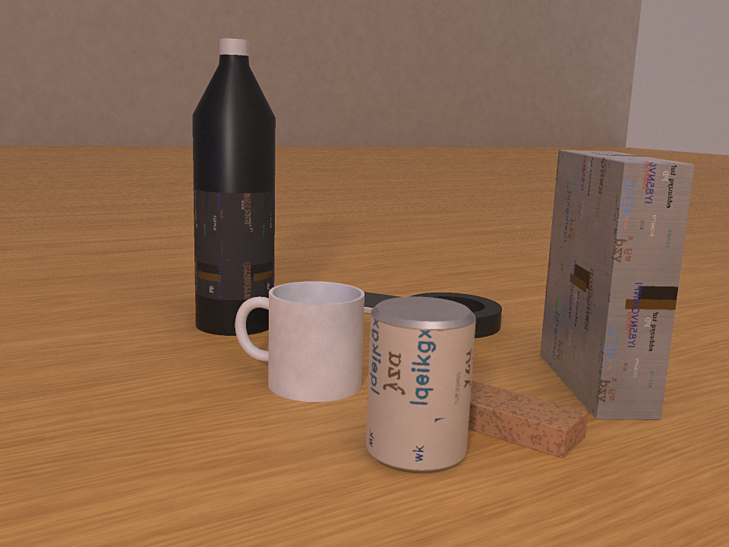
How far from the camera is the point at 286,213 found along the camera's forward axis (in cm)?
171.3

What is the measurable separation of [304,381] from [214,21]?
12.350ft

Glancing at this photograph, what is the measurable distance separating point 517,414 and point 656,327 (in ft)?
0.46

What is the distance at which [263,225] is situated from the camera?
31.42 inches

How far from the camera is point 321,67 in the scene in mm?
4406

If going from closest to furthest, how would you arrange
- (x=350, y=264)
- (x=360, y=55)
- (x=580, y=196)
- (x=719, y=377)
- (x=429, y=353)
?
1. (x=429, y=353)
2. (x=580, y=196)
3. (x=719, y=377)
4. (x=350, y=264)
5. (x=360, y=55)

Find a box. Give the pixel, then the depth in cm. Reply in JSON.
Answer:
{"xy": [525, 420], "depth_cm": 56.0}

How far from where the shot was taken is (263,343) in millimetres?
785

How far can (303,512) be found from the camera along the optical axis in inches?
18.25

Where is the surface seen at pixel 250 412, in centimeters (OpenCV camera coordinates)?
(-9.4, 11.4, 61.1)

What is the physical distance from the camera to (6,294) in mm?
942

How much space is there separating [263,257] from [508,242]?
743 mm

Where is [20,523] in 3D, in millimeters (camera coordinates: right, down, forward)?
(-204, 148, 441)

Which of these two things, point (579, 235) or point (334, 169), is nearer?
point (579, 235)

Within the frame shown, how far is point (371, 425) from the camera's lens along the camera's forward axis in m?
0.53

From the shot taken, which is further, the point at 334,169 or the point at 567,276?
the point at 334,169

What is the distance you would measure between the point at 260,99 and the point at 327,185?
1.56 metres

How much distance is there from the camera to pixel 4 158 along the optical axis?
2.91m
